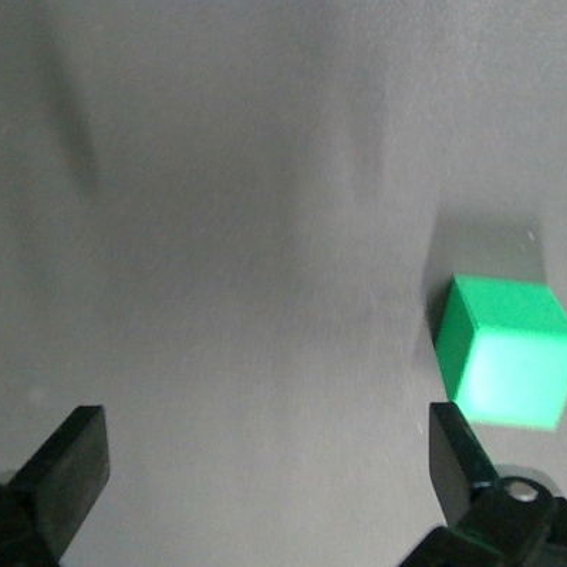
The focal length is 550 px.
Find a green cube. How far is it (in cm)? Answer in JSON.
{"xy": [509, 347], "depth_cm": 16.8}
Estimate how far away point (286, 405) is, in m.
0.225
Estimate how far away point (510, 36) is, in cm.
16.2
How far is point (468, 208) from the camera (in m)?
0.185
